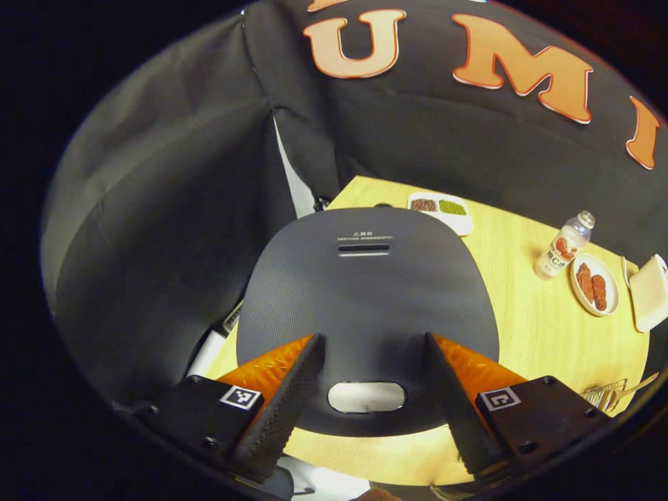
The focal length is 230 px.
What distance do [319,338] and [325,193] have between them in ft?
3.296

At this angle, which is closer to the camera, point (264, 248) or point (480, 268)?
point (480, 268)

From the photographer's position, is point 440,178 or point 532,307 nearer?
point 532,307

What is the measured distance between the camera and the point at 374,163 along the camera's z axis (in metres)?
0.711

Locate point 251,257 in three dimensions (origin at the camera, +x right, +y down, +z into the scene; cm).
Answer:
(-39.8, 3.4, 101.7)

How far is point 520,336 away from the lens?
0.824 ft

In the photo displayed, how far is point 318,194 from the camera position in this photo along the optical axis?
1.088 metres

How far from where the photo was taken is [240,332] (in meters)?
0.176

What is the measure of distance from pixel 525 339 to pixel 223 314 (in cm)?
110.8

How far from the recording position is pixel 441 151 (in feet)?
1.713

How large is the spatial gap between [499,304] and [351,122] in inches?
28.22

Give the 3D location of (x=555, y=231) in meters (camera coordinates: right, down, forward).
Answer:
(0.641, -0.070, 0.405)

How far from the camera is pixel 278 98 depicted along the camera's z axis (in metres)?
0.650

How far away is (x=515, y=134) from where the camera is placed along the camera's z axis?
0.331 m

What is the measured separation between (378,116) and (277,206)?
2.226 ft

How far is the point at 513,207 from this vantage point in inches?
19.75

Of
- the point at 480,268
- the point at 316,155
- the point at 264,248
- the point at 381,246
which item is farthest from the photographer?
the point at 264,248
